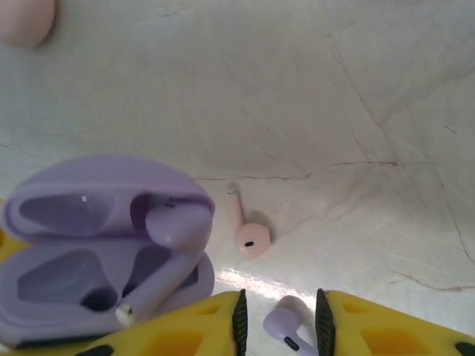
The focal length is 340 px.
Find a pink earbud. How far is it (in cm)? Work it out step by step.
Position in the image: (247, 232)
Opposite edges: (227, 202), (263, 253)
Size in the image = √((263 − 227)² + (253 − 202)²) = 62 px
Real size ≈ 2.9 cm
Distance = focal length × real size ÷ size in the image = 340 × 2.9 ÷ 62 = 15.9 cm
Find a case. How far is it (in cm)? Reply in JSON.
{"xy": [96, 248], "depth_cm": 8.0}
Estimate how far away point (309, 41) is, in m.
0.142
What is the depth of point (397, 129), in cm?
13.3
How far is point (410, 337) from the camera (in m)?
0.066
